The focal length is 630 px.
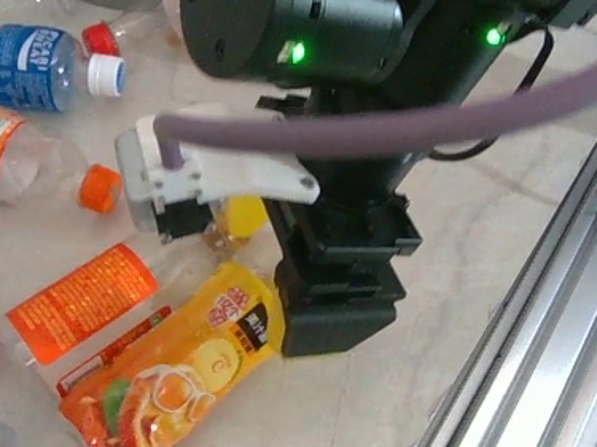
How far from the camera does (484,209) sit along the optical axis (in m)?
0.47

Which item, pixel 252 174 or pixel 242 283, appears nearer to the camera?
pixel 252 174

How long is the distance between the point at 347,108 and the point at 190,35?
72 mm

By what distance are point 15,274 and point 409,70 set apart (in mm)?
311

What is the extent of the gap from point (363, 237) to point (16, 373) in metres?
0.25

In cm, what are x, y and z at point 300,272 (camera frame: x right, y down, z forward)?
(0.1, 2.0, 26.2)

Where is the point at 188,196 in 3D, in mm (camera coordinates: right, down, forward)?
(-42, -11, 242)

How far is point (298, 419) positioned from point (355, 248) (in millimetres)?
168

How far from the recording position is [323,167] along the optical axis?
0.27 meters

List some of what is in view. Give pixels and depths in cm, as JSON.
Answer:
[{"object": "juice bottle", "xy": [169, 373], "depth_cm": 33.5}]

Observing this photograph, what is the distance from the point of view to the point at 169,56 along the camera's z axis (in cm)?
52.1

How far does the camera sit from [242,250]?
440mm

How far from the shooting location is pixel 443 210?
18.55 inches

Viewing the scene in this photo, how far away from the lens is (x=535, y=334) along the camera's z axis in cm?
43.0

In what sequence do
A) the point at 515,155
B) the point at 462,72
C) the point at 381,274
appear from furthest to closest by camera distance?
the point at 515,155
the point at 381,274
the point at 462,72

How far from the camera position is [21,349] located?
394 mm

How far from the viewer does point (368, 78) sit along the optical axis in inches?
8.08
